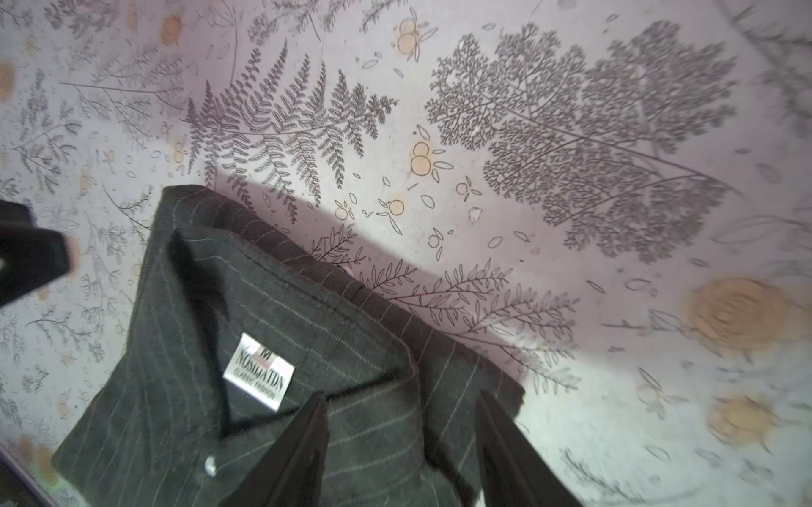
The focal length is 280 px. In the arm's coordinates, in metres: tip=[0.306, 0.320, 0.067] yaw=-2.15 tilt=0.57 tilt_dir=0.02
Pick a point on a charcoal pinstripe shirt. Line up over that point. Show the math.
Charcoal pinstripe shirt: at (229, 280)
Where the gripper would land: (418, 377)
Gap right in the picture ≈ -0.104 m
Gap up in the picture ≈ 0.033 m
Picture right, in the arm's axes = (cos(yaw), sin(yaw)) = (cos(-2.15), sin(-2.15)) = (-0.547, -0.837)
Picture up, in the arm's axes = (-sin(yaw), cos(yaw)) = (0.837, -0.547)
Move = gap right × picture right + gap up × picture up = -0.104 × (-0.547, -0.837) + 0.033 × (0.837, -0.547) = (0.085, 0.069) m
New position = tip + move = (0.306, 0.320) + (0.085, 0.069) = (0.391, 0.389) m
Length of the move = √(0.085² + 0.069²) = 0.109 m
Lined up before the move (within 0.02 m)? 0.109 ≥ 0.02, so no
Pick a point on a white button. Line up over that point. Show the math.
White button: at (209, 467)
Where the gripper would land: (418, 377)
Gap right in the picture ≈ -0.110 m
Gap up in the picture ≈ -0.056 m
Picture right, in the arm's axes = (cos(yaw), sin(yaw)) = (cos(-2.15), sin(-2.15)) = (-0.547, -0.837)
Picture up, in the arm's axes = (-sin(yaw), cos(yaw)) = (0.837, -0.547)
Move = gap right × picture right + gap up × picture up = -0.110 × (-0.547, -0.837) + (-0.056) × (0.837, -0.547) = (0.013, 0.123) m
New position = tip + move = (0.306, 0.320) + (0.013, 0.123) = (0.319, 0.443) m
Length of the move = √(0.013² + 0.123²) = 0.124 m
Lined up before the move (within 0.02 m)? 0.124 ≥ 0.02, so no
